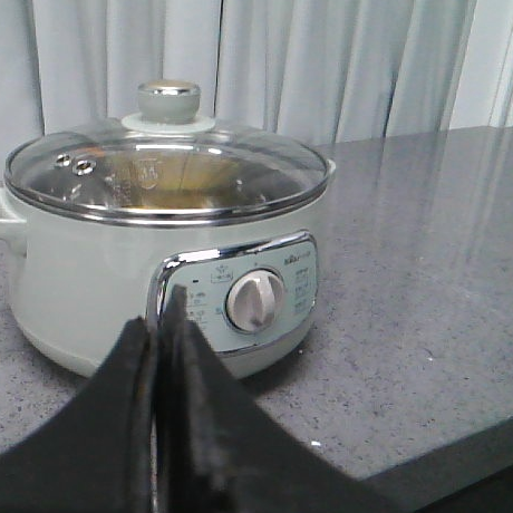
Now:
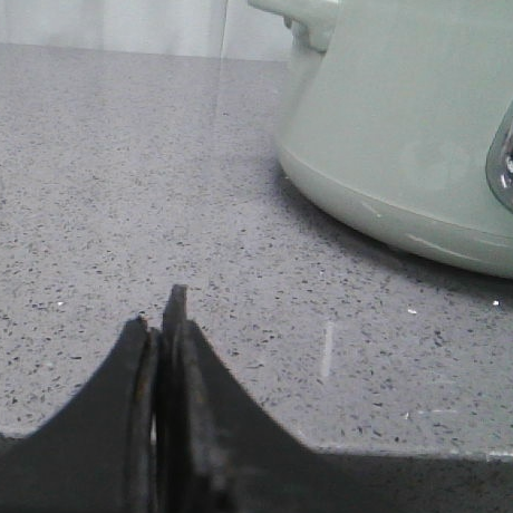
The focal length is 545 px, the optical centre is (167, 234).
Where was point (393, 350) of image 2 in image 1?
hidden
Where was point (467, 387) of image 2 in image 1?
hidden
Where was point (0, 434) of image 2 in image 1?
out of view
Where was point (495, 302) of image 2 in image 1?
hidden
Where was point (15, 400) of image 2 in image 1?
out of view
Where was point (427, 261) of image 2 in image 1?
hidden
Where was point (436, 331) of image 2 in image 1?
hidden
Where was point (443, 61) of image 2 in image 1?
[101, 266]
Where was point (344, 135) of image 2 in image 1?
[54, 314]
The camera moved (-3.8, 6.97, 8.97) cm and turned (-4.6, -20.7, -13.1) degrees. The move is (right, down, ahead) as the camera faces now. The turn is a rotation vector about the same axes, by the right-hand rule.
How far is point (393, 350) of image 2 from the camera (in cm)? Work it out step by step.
Match in image 1: hidden, so can't triangulate
Estimated depth: about 22.4 cm
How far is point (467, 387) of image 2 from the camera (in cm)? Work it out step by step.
Match in image 1: hidden, so can't triangulate
Estimated depth: about 20.7 cm
